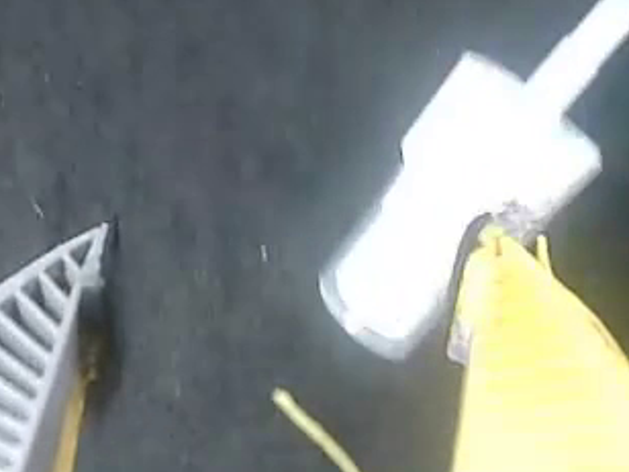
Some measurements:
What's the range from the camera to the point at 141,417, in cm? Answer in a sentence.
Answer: The depth is 17.5 cm.
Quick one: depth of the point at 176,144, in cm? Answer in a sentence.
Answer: The camera is 16.4 cm from the point at 176,144.
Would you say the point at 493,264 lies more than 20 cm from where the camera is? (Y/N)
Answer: N
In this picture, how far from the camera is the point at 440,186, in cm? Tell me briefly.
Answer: Maybe 14.5 cm.
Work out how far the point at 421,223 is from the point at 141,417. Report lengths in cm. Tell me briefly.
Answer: roughly 6.6 cm
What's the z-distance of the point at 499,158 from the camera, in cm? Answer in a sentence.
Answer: It's 14.0 cm away.
